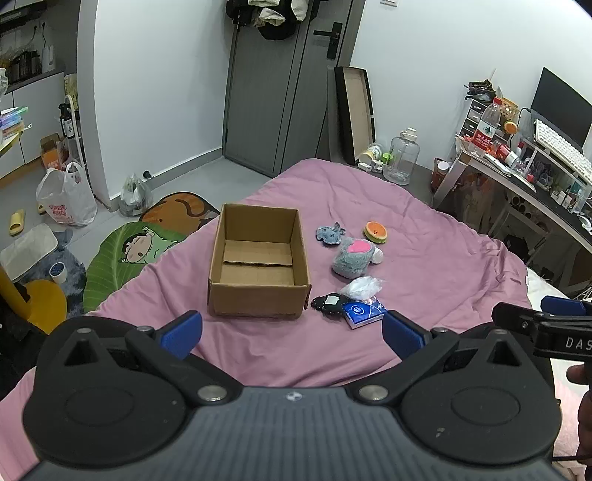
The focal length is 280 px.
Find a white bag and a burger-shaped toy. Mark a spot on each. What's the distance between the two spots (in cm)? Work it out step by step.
White bag: at (362, 288), depth ≈ 50.4 cm
Burger-shaped toy: at (376, 231), depth ≈ 67.5 cm
Difference in the image plane ≈ 14.0 cm
Depth difference = 67.5 - 50.4 = 17.1 cm
Total distance = sqrt(difference in the image plane^2 + depth difference^2) = sqrt(14.0^2 + 17.1^2) = 22.1 cm
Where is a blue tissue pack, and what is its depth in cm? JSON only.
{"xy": [365, 313], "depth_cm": 47.6}
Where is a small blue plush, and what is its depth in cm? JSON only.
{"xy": [330, 233], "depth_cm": 64.9}
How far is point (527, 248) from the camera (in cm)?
106.4
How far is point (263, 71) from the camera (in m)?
1.421
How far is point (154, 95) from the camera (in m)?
1.167
